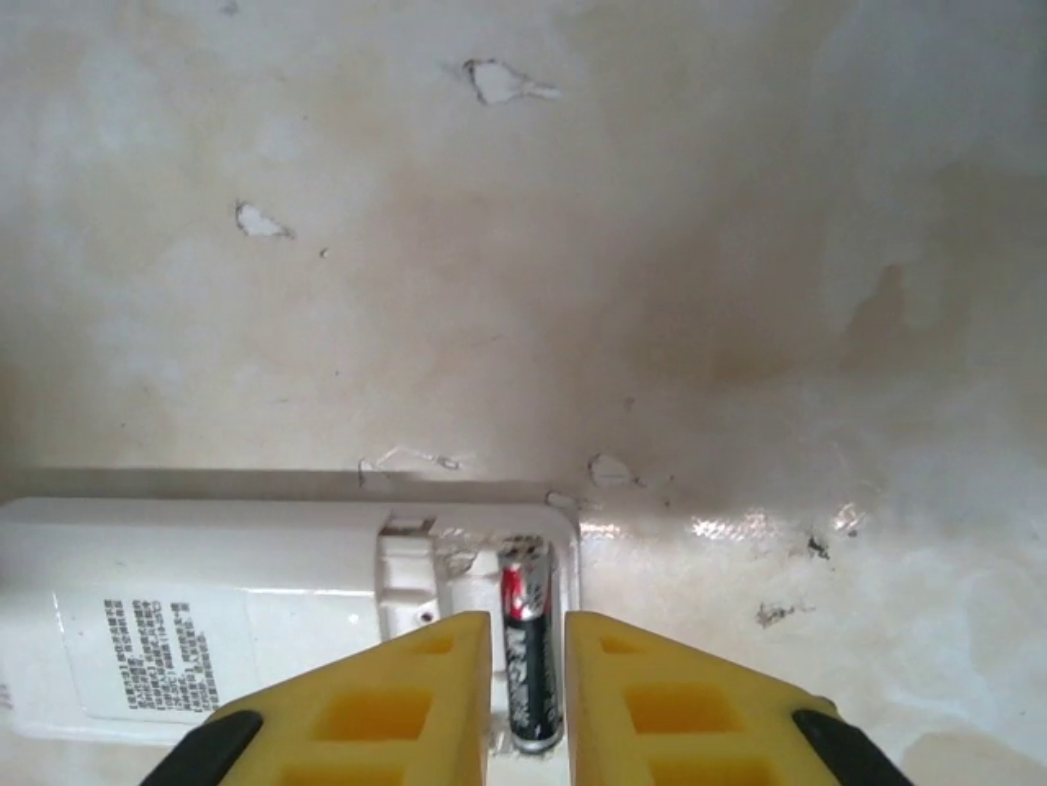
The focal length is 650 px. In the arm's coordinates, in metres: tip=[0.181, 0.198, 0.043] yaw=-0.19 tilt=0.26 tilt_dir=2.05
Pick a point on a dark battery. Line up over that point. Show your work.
Dark battery: pixel (524, 580)
Where the gripper would land: (550, 556)
Offset right in the image ≈ -0.006 m
Offset up in the image ≈ -0.003 m
Image right, in the arm's axes = (cos(yaw), sin(yaw)) = (cos(-0.19), sin(-0.19)) = (0.982, -0.189)
Image up, in the arm's axes = (-sin(yaw), cos(yaw)) = (0.189, 0.982)
Move = offset right × image right + offset up × image up = -0.006 × (0.982, -0.189) + (-0.003) × (0.189, 0.982) = (-0.006, -0.002) m
Goal = tip + move = (0.181, 0.198) + (-0.006, -0.002) = (0.175, 0.196) m
Length of the move = √((-0.006)² + (-0.002)²) = 0.006 m
Lined up to begin with (within 0.02 m)? 0.006 < 0.02, so yes
